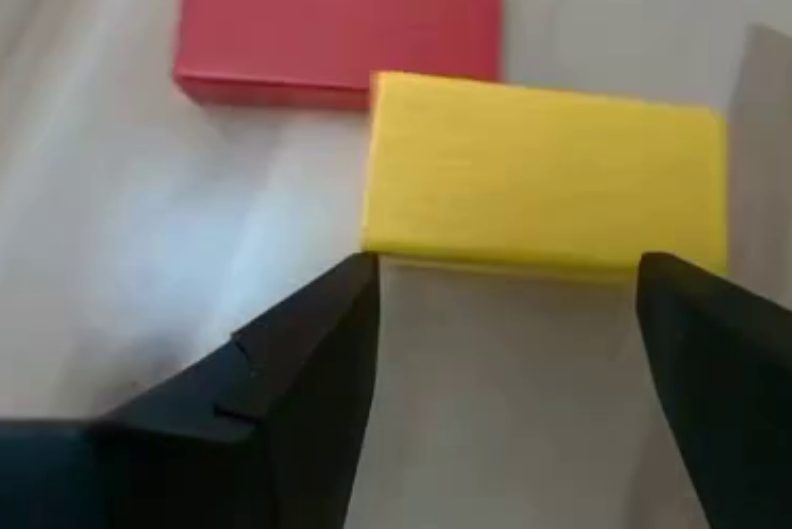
the red block seen at (340, 18) L/R of the jaws - Left
wrist-cam end effector alignment to the yellow block seen at (544, 177) - Right 0.7 cm; up 1.4 cm
the red block seen at (340, 18) vertical misalignment, end effector frame - Up 3.9 cm
